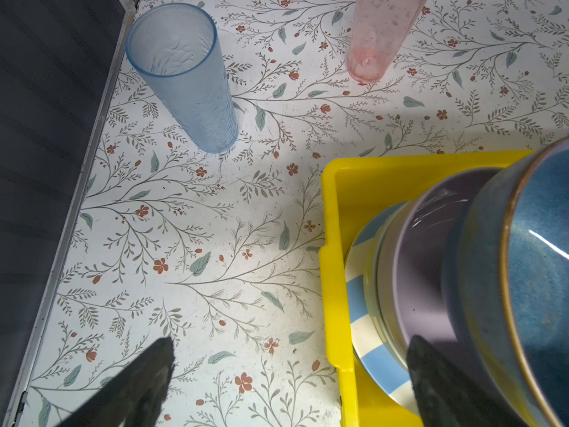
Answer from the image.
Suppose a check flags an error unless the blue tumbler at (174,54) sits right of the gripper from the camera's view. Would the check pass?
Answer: no
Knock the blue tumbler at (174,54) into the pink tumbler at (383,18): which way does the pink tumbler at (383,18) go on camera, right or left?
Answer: right
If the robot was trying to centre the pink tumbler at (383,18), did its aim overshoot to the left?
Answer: yes
